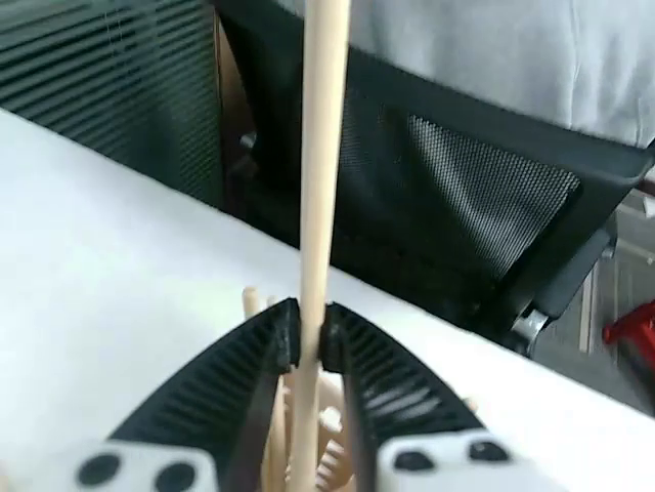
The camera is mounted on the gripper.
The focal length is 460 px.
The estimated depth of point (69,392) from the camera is 33cm.
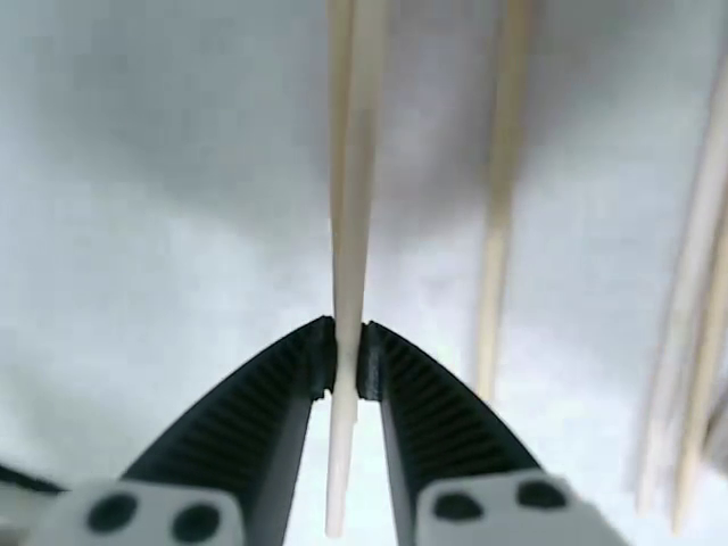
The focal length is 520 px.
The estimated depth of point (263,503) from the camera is 8cm.
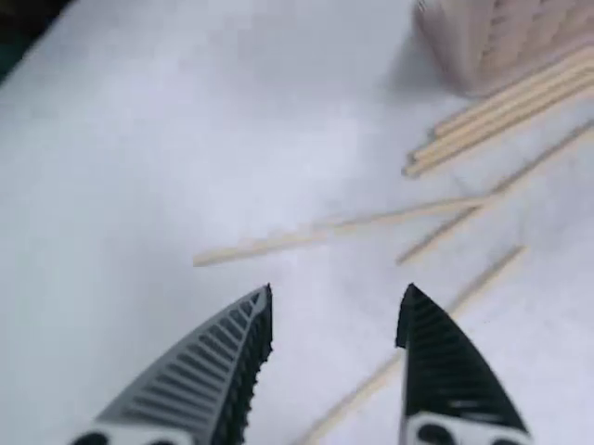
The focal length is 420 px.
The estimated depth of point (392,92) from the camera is 23cm.
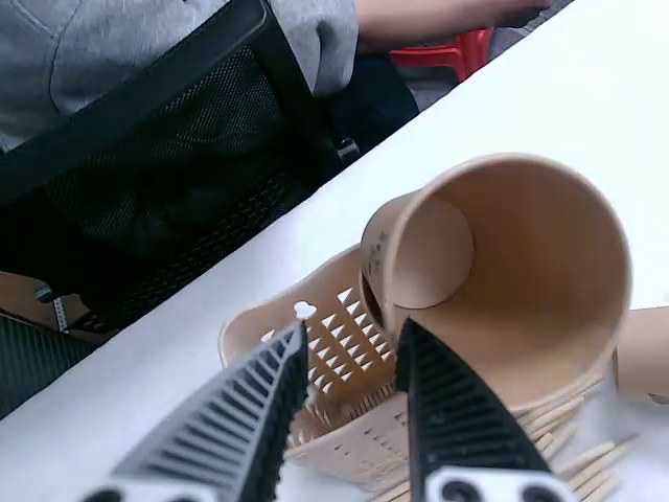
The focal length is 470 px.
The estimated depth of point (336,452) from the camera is 22cm.
